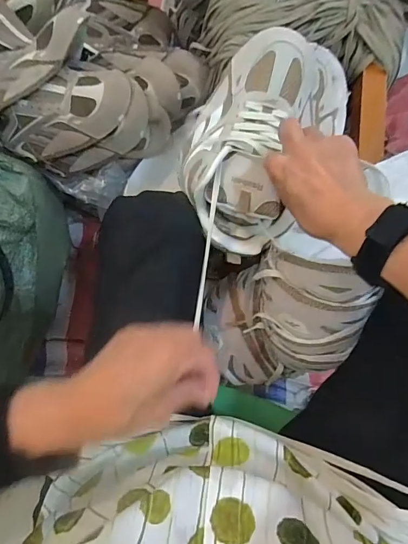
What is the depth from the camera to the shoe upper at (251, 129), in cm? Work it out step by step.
Opposite edges: (318, 46), (213, 245)
Real size parallel to the image plane ≈ 25.2 cm
Apparent size = √((318 - 213)² + (245 - 46)²) = 225 px
Focal length ≈ 390 px
Depth = focal length · real size / apparent size = 390 · 25.2 / 225 = 43.7 cm
